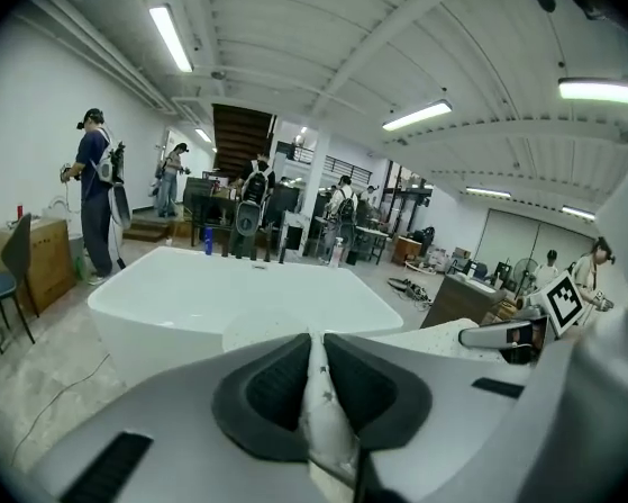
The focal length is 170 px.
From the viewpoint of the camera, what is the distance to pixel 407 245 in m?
4.297

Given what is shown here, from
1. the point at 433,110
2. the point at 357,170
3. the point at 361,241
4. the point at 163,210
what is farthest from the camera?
the point at 357,170

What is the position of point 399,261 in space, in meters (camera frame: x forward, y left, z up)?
(4.532, -2.436, -0.290)

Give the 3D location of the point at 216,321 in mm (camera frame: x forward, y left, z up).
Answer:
(534, 350, -250)

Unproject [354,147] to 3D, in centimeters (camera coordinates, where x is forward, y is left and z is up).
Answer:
(452.8, -120.3, 309.0)

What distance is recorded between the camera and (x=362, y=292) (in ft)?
3.467

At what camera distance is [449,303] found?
46.96 inches

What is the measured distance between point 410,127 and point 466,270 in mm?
2640

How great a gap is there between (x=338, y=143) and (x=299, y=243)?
3469 millimetres

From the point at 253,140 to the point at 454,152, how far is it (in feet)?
14.255

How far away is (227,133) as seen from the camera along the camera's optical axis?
3.157m

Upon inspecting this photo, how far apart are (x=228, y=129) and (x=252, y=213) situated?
259.6 cm

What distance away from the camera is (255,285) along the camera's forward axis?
86.0cm

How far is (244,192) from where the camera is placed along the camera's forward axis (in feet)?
6.599

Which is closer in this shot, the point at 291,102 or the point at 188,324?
the point at 188,324

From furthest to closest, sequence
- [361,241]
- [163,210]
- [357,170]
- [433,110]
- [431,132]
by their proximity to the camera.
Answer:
[357,170] > [361,241] > [163,210] > [431,132] > [433,110]

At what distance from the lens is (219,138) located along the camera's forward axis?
3.225m

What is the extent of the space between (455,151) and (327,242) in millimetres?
3206

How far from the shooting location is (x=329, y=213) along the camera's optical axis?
307.3cm

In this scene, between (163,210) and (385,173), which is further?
(385,173)

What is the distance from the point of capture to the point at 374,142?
3.268 m

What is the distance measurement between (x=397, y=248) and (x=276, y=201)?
139.45 inches
